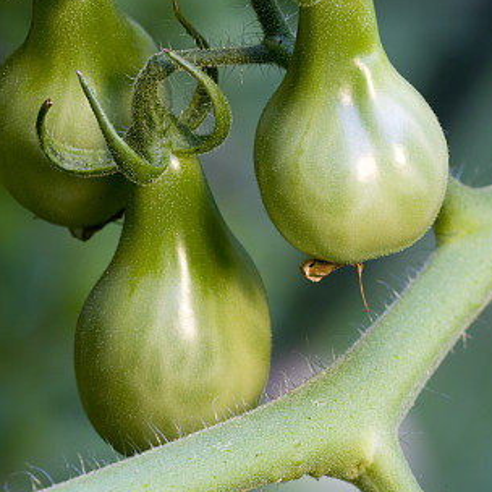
Query: What's the depth of the green pear-shaped tomato @ x=172, y=319 in this frame? Round it.
Result: 12 inches
Query: Find the depth of the cluster of green tomatoes @ x=316, y=114. Round it.
Result: 12 inches
Query: Give me the range from the camera to the spot at x=143, y=411. Round it.
Result: 12 inches
Query: Estimate the camera's range to the spot at x=246, y=385. Round it.
Result: 12 inches
Query: Can you tell how far the spot at x=180, y=403 is from the camera? Round it.
Result: 12 inches
